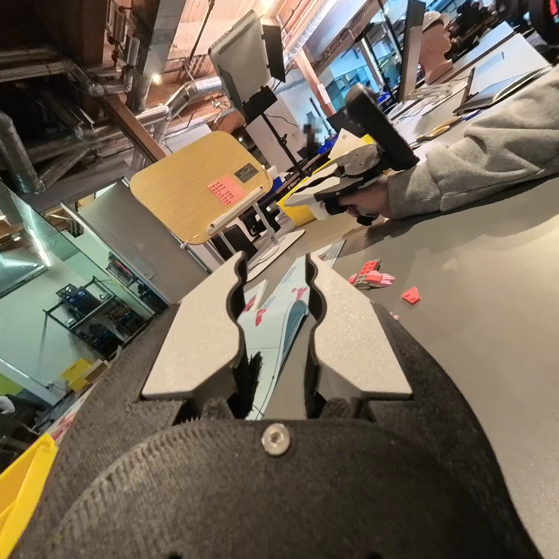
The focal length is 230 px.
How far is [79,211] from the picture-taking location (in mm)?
3627

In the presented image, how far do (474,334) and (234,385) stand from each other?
17.0cm

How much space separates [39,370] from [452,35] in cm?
821.0

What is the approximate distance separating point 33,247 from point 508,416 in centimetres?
701.3

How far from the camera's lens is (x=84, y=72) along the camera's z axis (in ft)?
7.576

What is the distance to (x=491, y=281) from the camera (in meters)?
0.182

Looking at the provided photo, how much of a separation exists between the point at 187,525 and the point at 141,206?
4812 mm

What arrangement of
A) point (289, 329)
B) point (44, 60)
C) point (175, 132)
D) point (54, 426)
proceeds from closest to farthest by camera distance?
point (289, 329), point (54, 426), point (44, 60), point (175, 132)

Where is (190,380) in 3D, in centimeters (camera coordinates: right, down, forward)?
(-2.5, 2.8, 6.5)

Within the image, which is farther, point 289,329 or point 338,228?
point 338,228

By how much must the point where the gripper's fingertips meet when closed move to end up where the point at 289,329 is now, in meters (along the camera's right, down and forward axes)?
(0.012, 0.077, 0.138)

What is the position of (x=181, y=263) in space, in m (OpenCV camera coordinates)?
(-1.821, -0.300, 4.358)

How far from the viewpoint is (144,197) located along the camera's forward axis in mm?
567

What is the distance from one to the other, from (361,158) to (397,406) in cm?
35.2

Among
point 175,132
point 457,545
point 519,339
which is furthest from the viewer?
point 175,132

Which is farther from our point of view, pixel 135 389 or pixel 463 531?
pixel 135 389

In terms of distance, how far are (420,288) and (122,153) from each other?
4982 millimetres

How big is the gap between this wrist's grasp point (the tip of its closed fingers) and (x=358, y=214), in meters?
0.286

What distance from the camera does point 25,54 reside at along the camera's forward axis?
6.967 ft

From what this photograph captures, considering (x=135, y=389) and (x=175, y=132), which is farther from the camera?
(x=175, y=132)

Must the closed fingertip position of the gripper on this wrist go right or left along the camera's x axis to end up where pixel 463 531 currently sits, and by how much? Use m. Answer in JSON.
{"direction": "right", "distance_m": 0.030}

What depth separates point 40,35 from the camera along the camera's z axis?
2.367m

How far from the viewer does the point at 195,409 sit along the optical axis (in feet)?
0.208

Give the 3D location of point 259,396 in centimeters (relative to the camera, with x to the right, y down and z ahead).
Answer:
(-2.0, 12.0, 24.0)

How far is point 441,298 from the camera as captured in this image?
0.651ft

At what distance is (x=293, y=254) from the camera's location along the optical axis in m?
0.565

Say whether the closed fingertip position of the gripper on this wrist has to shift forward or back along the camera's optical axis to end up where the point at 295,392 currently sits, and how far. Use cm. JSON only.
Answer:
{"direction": "forward", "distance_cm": 6.5}
